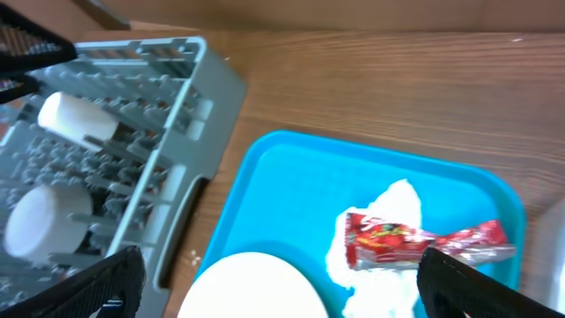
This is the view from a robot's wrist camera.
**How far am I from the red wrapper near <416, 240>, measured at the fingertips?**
~8.4 inches.

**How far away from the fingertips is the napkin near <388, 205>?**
~8.8 inches.

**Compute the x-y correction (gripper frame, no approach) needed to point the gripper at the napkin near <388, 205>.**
4.3 inches right and 3.6 inches down.

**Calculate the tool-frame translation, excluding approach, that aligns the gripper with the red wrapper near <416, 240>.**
4.9 inches right and 4.2 inches down.

